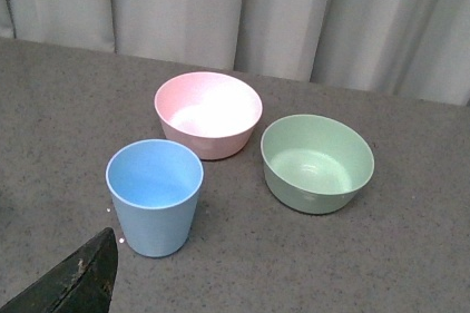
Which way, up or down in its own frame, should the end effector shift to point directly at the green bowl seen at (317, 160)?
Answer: Down.
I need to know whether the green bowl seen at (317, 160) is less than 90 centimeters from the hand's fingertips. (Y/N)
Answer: Y.
